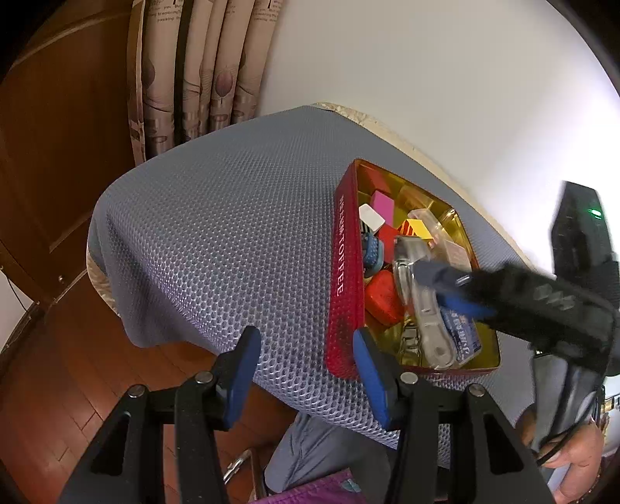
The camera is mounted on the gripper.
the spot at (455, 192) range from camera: 18.3 in
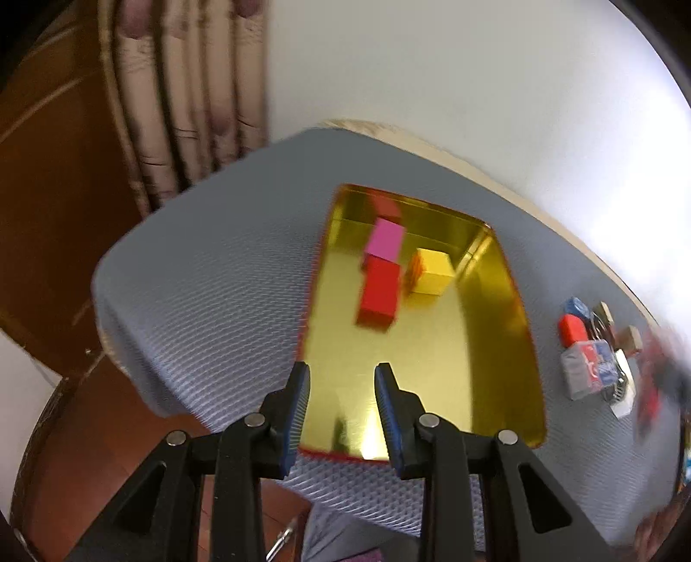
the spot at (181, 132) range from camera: 18.5 in
